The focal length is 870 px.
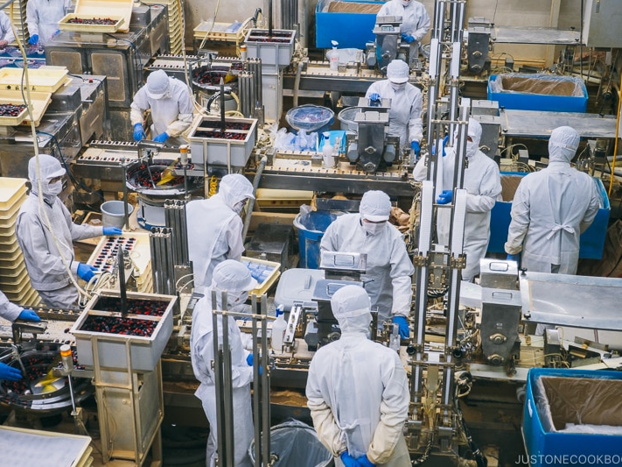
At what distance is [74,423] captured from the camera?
455 cm

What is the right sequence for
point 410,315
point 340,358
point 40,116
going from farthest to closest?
1. point 40,116
2. point 410,315
3. point 340,358

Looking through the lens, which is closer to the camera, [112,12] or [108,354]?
[108,354]

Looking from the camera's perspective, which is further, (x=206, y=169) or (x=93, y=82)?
(x=93, y=82)

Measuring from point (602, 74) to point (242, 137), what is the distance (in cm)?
449

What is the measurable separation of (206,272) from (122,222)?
121 centimetres

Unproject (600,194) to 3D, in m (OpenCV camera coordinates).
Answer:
(2.24, -0.30, 6.72)

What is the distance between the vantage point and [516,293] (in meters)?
4.53

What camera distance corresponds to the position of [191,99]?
7.31 metres

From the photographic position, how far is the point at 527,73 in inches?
355

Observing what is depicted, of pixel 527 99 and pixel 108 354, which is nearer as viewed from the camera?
pixel 108 354

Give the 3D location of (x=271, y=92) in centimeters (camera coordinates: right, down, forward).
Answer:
(-35, -126, 777)

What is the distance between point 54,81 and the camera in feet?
23.4

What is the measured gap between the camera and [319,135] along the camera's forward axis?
24.5 feet

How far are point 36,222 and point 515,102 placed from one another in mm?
4542

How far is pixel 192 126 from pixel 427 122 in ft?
6.12

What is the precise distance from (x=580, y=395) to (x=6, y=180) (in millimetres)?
3908

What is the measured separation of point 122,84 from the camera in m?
8.65

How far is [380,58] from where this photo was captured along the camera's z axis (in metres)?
8.21

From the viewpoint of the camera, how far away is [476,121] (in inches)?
244

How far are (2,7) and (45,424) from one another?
7.05 ft

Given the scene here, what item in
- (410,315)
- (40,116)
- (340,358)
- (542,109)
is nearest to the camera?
(340,358)

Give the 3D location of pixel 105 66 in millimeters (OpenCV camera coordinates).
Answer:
(-2035, -1654, 8619)
